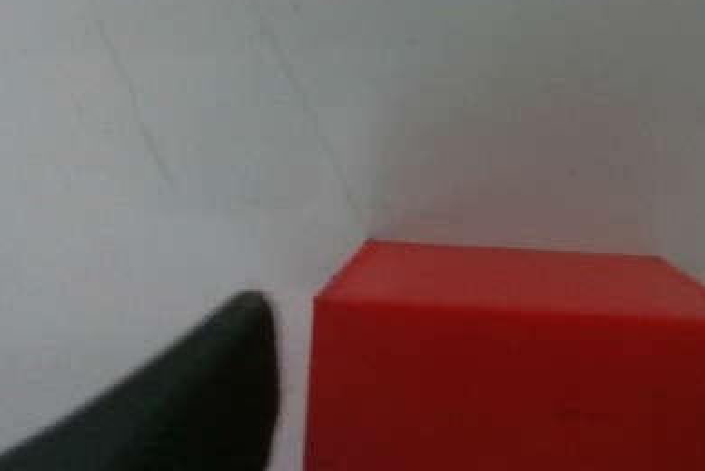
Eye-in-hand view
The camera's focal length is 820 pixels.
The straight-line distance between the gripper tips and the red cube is 30 millimetres.
